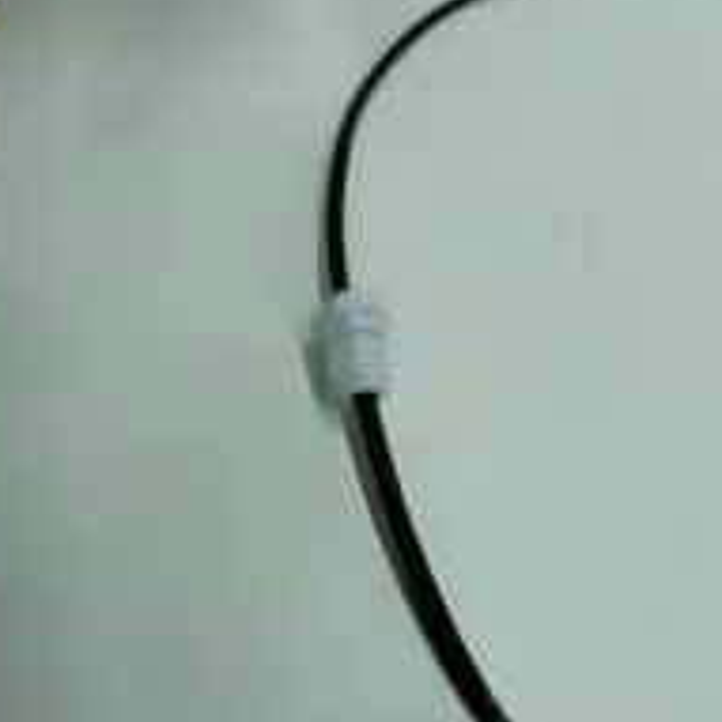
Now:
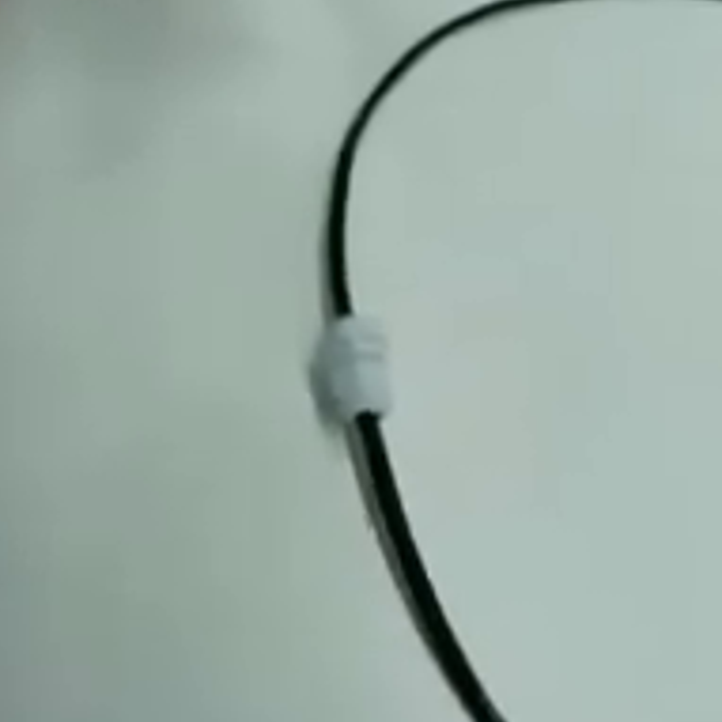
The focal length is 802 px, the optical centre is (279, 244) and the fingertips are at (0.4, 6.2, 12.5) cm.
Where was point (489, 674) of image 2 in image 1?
[490, 669]
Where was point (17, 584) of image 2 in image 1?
[21, 573]
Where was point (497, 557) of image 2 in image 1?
[501, 541]
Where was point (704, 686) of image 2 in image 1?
[718, 680]
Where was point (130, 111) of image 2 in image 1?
[138, 92]
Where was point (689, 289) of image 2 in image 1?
[709, 261]
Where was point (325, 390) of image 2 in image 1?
[321, 368]
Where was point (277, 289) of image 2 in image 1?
[276, 267]
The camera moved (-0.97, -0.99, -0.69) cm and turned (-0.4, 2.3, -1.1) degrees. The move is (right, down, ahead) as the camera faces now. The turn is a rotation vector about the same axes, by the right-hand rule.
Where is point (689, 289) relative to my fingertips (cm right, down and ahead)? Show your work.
Match in image 1: (709, 261)
Lens distortion: noticeable, but triangulation still works here
Without the rotation = (709, 261) rotated by (0.4, -2.3, 1.1) degrees = (668, 263)
Parallax in y = 263 - 289 = -26 px
Pixels from centre = 263 - 244 = 19 px
Depth = (focal length * move down - pixels from centre * move ahead) / parallax = (802 * (-0.99) - 19 * (-0.69)) / (-26) = (-793.98 - (-13.11)) / (-26) = -780.87 / (-26) = 30.0 cm
Right of the camera ≈ 16.9 cm
Down from the camera ≈ 1.8 cm
Offset = (right, down, depth) - fingertips = (16.9, 1.8, 30.0) - (0.4, 6.2, 12.5) = (16.5, -4.4, 17.5) cm
Between the fingers? no
